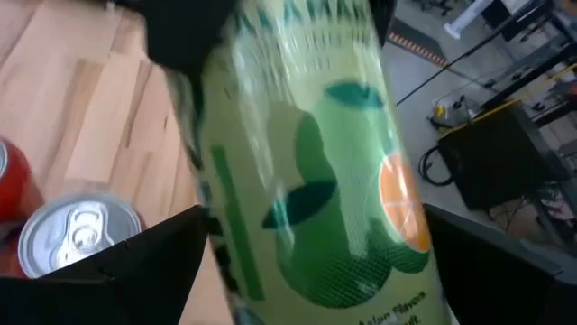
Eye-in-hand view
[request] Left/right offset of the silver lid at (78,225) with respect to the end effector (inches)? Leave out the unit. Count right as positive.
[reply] -5
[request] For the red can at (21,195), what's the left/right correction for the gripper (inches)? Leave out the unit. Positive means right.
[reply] -6
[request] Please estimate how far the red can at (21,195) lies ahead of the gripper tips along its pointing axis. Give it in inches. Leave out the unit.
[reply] 2
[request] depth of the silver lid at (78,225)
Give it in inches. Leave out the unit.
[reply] 6
